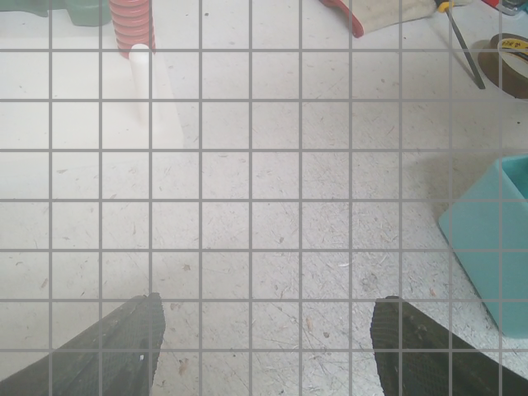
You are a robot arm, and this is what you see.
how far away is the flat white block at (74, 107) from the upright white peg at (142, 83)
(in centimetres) 7.4 cm
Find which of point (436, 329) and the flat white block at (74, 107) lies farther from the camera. the flat white block at (74, 107)
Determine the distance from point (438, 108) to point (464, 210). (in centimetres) 14.8 cm
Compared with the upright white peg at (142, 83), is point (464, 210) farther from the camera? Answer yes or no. yes
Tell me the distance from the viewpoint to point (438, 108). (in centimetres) 32.4 cm
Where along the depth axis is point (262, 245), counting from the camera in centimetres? 21.6 cm
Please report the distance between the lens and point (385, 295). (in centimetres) 21.4 cm
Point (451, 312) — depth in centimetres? 21.6 cm
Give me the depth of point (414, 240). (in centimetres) 23.9 cm
